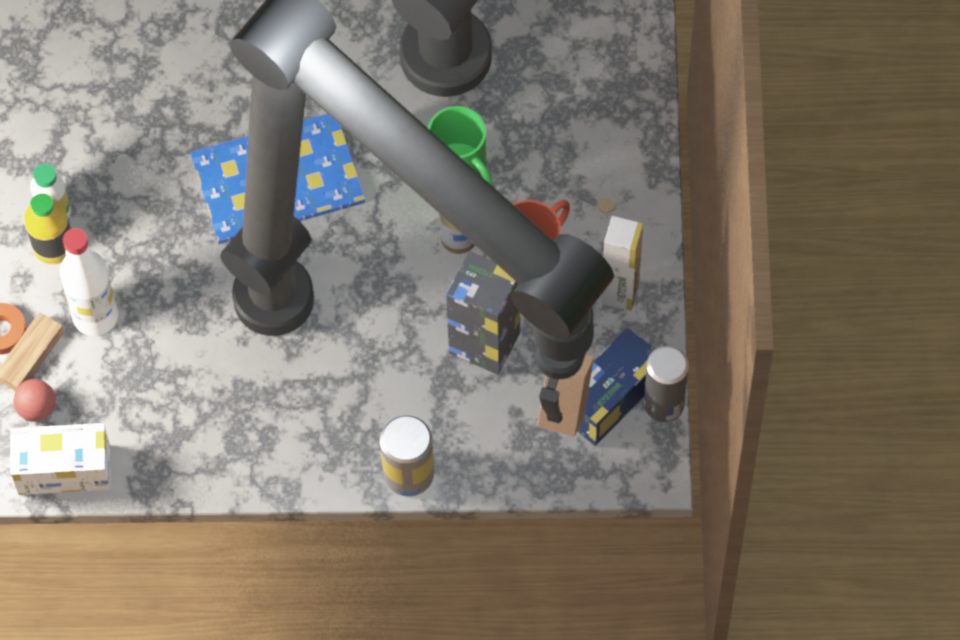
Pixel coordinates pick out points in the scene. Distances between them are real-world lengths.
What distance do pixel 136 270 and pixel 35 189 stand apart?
0.17 meters

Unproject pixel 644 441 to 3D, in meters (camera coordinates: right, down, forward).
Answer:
(0.215, 0.159, 4.521)

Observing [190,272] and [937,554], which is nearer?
[190,272]

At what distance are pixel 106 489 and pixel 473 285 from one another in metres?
0.55

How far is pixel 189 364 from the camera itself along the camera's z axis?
4574 millimetres

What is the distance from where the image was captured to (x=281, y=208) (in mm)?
4266

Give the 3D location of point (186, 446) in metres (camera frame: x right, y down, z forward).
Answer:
(-0.384, 0.165, 4.525)

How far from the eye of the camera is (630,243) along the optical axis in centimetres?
443.2

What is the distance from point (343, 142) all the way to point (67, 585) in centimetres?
88.2

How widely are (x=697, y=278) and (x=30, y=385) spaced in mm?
1162

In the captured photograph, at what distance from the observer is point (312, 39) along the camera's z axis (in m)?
3.84

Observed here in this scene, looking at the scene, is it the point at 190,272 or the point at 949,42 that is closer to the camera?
the point at 190,272

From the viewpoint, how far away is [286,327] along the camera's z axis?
4.57m

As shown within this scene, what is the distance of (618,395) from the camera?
446.6 centimetres

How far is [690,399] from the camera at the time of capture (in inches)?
206.63

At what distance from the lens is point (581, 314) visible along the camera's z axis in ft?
12.85

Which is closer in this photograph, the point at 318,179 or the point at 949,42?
the point at 318,179
